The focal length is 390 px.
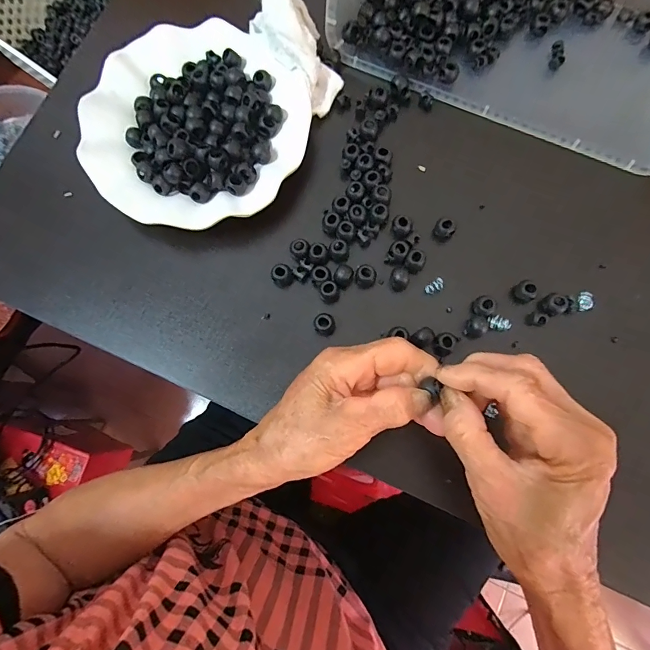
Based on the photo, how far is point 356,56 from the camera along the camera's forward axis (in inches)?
13.35

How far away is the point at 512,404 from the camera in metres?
0.199

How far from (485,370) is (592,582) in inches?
4.33

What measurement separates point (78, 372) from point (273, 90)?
4.069 feet

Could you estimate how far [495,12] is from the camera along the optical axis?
0.335 m

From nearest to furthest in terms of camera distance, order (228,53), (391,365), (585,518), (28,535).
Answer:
1. (585,518)
2. (391,365)
3. (28,535)
4. (228,53)

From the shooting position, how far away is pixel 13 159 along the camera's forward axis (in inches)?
13.65

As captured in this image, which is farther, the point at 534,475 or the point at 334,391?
the point at 334,391

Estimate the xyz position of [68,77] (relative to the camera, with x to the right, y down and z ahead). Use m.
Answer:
(-0.232, -0.225, 0.358)

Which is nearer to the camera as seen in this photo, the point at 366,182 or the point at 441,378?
the point at 441,378

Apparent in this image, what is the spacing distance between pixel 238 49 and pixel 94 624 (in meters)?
0.415

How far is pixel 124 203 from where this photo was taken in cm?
29.9

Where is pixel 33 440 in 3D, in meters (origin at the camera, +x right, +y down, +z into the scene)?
(-0.526, 0.209, 0.712)

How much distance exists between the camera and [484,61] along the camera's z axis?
328 millimetres

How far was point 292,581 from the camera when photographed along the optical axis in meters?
0.343

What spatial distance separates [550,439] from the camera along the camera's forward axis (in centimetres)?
18.9

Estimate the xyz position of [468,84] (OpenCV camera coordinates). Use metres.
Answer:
(0.122, -0.204, 0.334)

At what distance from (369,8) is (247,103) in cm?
13.8

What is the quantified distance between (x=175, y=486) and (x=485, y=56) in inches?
16.05

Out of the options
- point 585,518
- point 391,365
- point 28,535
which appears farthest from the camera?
point 28,535

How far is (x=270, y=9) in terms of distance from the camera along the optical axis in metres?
0.300

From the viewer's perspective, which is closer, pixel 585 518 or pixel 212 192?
pixel 585 518

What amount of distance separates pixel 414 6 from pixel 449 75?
6.4 centimetres
